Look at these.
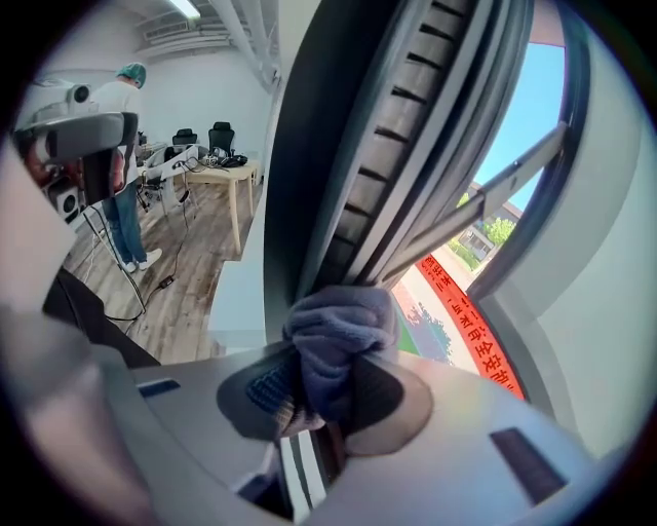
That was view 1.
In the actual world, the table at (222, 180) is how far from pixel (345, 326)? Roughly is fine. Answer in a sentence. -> The real-world distance between the table at (222, 180) and pixel (345, 326) is approximately 136cm.
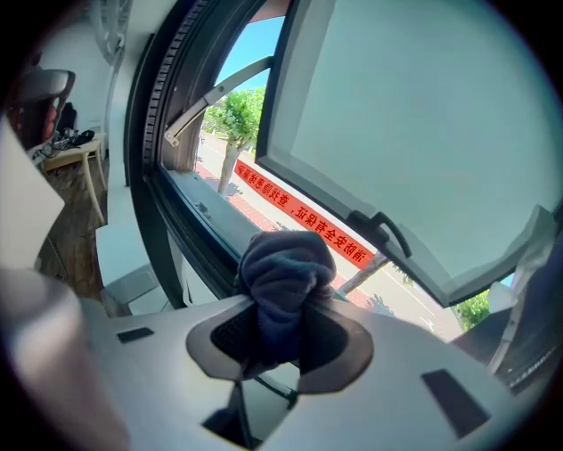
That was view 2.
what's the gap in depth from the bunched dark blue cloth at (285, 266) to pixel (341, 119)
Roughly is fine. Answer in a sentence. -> The range offset of pixel (341, 119) beyond the bunched dark blue cloth at (285, 266) is 15cm.
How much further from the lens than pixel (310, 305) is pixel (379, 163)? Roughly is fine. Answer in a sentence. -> Seen from the camera, pixel (379, 163) lies further off than pixel (310, 305) by about 16cm.
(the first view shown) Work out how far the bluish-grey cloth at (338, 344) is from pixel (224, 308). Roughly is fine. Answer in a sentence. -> In the real scene, the bluish-grey cloth at (338, 344) and pixel (224, 308) are separated by 85cm, point to point.
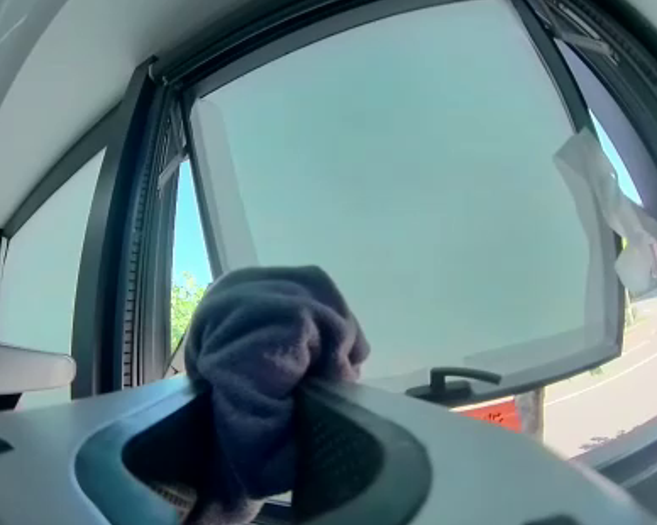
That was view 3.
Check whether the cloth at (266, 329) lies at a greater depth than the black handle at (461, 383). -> no
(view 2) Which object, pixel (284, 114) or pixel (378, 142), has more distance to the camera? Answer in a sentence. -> Checking pixel (284, 114) against pixel (378, 142), the farther from the camera turns out to be pixel (284, 114).
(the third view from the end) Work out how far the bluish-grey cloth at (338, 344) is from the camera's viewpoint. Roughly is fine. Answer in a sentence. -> In camera coordinates, the bluish-grey cloth at (338, 344) has a depth of 8cm.
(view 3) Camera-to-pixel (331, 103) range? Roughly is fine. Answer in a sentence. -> Pixel (331, 103) lies at roughly 47cm from the camera.
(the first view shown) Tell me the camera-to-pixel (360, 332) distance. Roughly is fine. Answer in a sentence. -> The estimated depth of pixel (360, 332) from the camera is 8cm.
